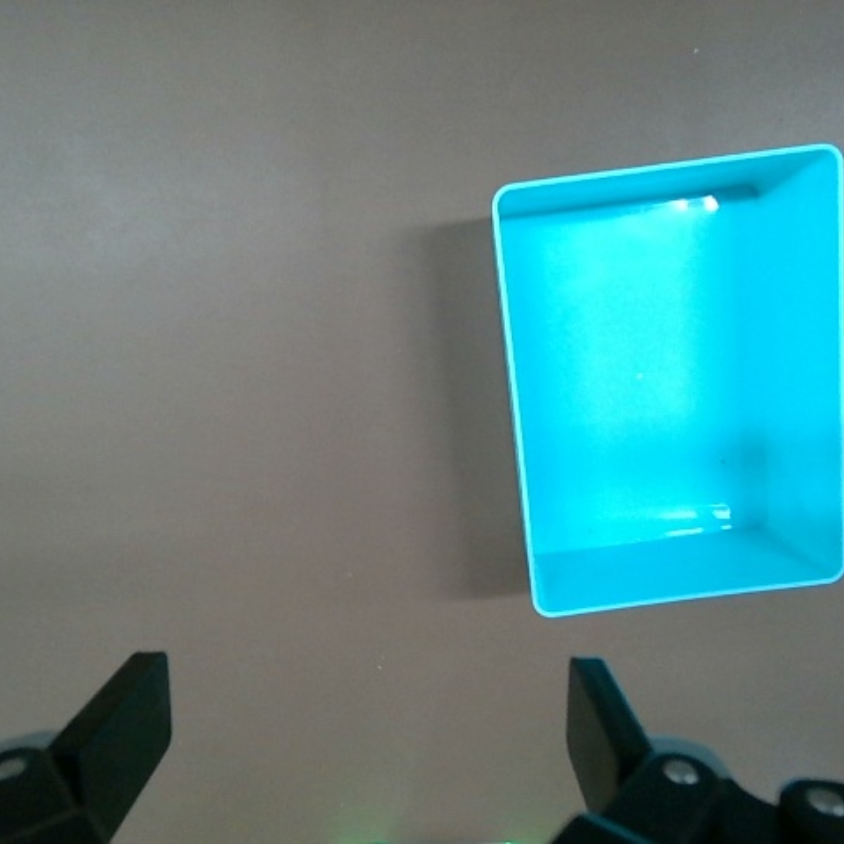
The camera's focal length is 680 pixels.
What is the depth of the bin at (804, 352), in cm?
51.1
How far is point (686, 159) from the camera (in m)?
0.561
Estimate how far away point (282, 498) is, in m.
0.615
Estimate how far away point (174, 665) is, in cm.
64.6
